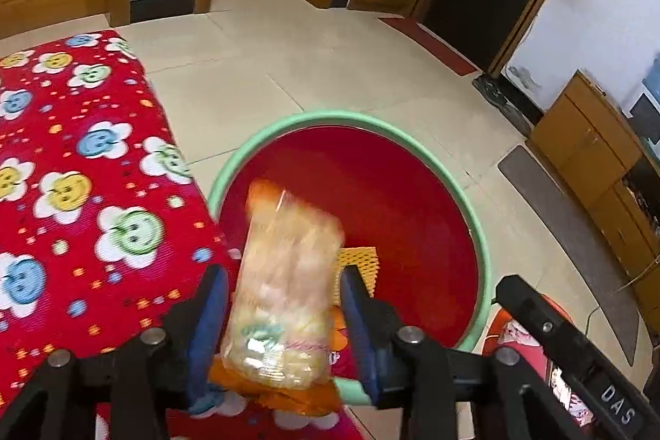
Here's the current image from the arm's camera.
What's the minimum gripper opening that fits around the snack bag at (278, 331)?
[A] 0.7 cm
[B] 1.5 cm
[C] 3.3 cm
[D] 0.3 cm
[C]

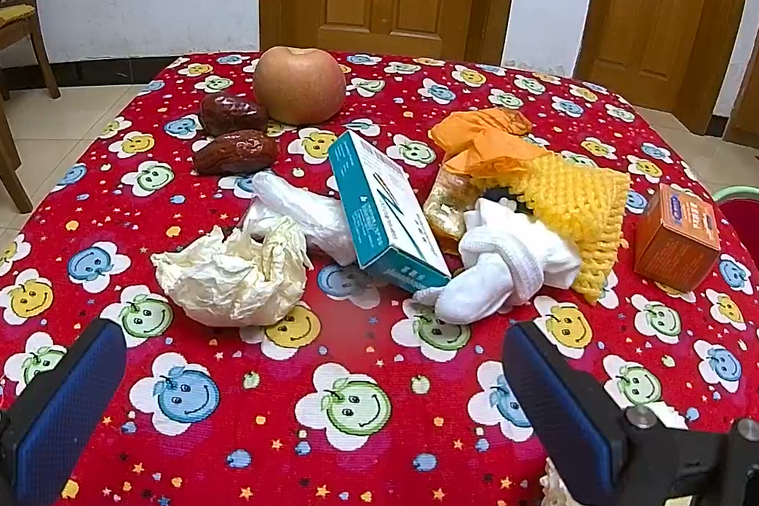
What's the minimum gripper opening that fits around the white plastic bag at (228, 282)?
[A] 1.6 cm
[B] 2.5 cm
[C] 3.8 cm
[C]

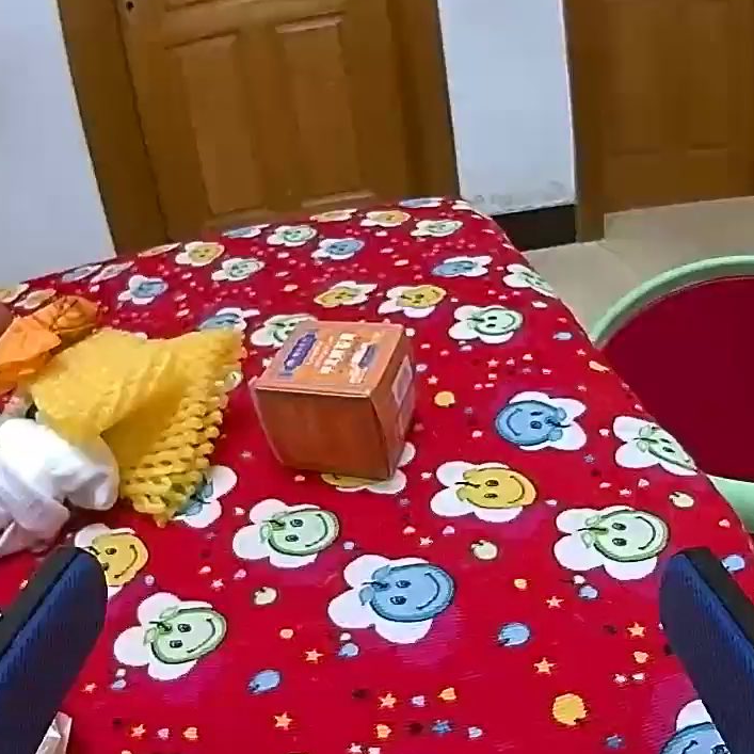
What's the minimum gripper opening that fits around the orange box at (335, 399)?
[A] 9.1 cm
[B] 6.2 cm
[B]

